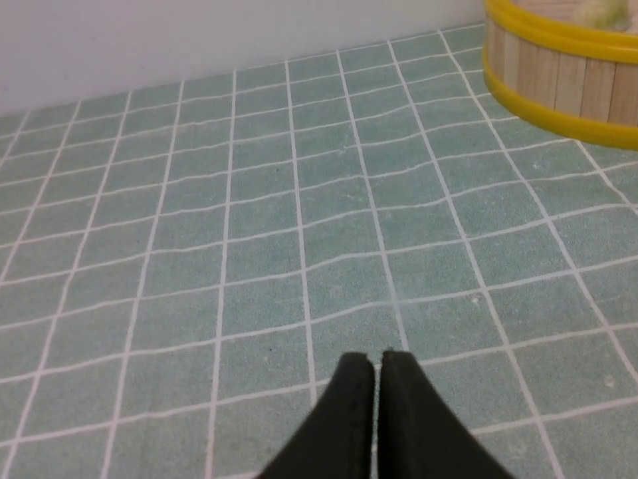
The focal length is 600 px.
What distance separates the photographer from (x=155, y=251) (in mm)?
374

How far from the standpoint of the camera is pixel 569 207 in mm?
347

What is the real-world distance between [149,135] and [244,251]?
0.179m

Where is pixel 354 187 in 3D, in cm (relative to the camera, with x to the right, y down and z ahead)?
(2.3, -3.4, 39.2)

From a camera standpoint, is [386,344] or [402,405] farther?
[386,344]

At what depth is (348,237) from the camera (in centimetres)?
35.6

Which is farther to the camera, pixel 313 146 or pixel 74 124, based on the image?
pixel 74 124

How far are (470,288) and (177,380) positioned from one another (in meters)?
0.154

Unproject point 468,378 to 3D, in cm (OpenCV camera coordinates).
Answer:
(6.8, 6.3, 26.9)

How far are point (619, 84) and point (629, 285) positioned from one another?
0.446ft

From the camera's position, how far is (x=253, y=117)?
484 mm

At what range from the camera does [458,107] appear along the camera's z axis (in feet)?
1.480

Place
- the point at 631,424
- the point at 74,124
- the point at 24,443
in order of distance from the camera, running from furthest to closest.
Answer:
the point at 74,124, the point at 24,443, the point at 631,424

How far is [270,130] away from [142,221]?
12.4cm

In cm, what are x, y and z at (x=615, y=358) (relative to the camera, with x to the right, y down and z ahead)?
(13.4, 5.4, 26.4)

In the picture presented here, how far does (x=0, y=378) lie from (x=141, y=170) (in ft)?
0.598

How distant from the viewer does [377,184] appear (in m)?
0.392

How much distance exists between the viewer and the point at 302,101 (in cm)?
49.4

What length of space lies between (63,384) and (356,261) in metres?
0.161

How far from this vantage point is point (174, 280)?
35.1 cm

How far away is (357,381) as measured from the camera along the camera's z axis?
0.325 ft

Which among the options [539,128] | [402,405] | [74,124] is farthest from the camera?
[74,124]

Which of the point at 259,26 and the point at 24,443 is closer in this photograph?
the point at 24,443
